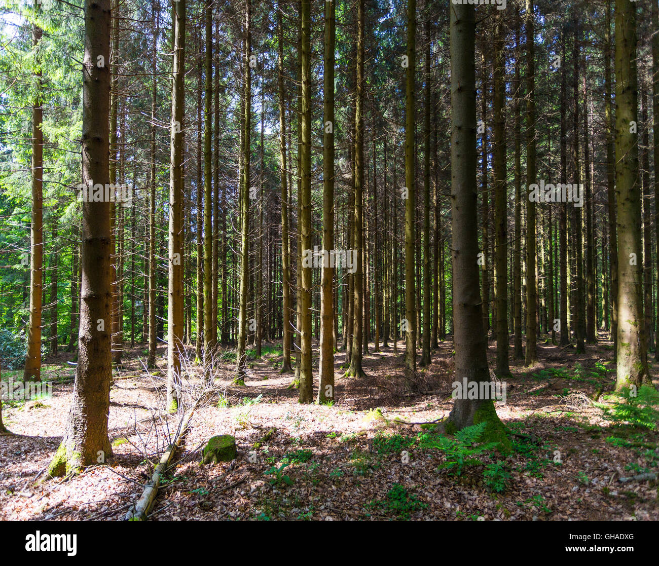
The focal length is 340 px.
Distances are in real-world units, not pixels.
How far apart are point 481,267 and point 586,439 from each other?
1261 centimetres

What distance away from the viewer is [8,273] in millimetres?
18922

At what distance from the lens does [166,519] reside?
12.1 ft

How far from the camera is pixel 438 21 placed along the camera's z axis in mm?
13008

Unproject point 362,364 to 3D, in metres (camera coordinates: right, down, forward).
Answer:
(1.68, 4.10, 16.95)

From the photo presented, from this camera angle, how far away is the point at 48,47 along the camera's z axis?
1033 centimetres

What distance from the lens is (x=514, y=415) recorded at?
6.54m

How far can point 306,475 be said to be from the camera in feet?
14.8

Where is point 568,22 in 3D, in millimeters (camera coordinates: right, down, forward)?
(10177, -11116, 14266)

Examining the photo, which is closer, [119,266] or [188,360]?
[188,360]

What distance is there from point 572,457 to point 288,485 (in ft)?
12.5

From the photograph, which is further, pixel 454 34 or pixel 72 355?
pixel 72 355

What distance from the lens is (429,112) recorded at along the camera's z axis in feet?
41.1

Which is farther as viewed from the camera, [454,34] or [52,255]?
[52,255]

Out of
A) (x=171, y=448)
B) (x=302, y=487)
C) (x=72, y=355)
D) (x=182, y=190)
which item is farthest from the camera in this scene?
(x=72, y=355)

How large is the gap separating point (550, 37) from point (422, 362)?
1511 cm

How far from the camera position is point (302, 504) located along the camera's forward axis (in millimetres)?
3949

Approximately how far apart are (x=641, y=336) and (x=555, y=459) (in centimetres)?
439

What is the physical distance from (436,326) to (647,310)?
9.86 metres

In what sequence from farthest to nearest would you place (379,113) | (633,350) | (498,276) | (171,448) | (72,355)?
(72,355) > (379,113) > (498,276) > (633,350) > (171,448)

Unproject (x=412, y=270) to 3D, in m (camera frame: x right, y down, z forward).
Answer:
(2.61, -0.38, 10.49)

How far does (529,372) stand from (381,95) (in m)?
14.0
